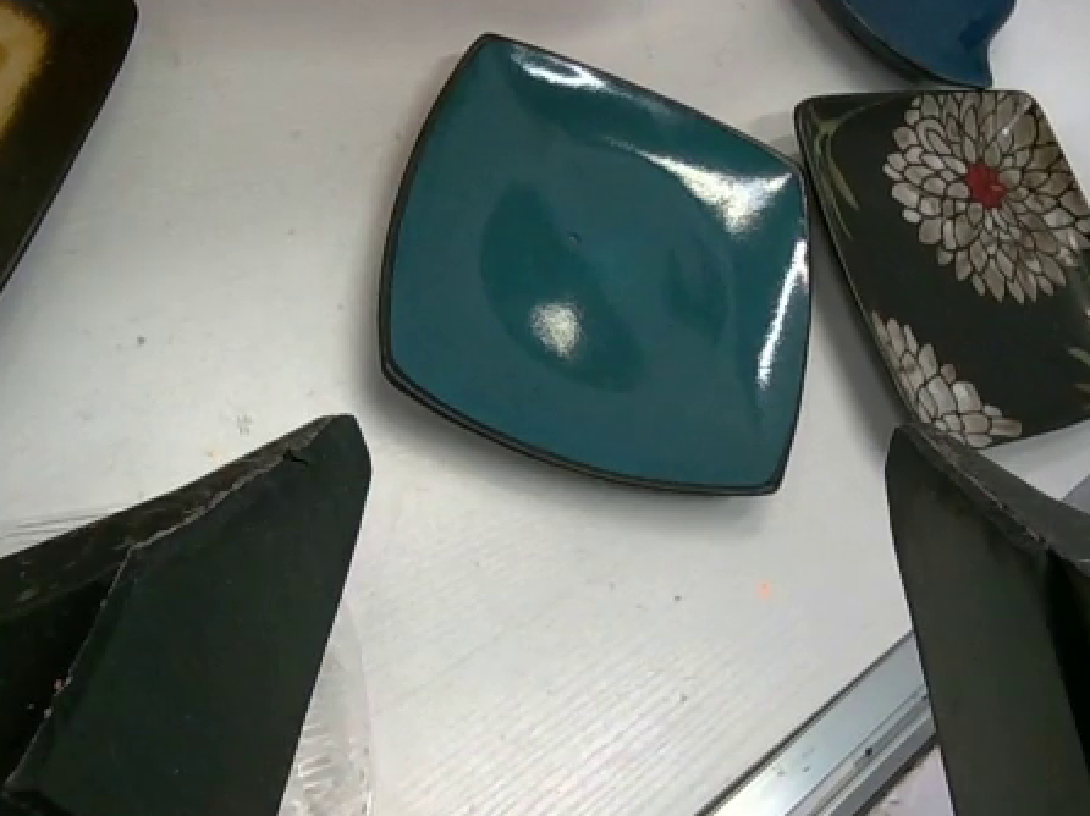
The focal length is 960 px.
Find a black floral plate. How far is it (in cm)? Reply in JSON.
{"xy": [1008, 331], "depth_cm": 50.3}
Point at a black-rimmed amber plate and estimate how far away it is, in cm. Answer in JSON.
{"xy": [8, 32], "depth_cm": 33.5}
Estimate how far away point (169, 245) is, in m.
0.35
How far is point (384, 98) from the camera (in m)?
0.41
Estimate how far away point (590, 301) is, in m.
0.40
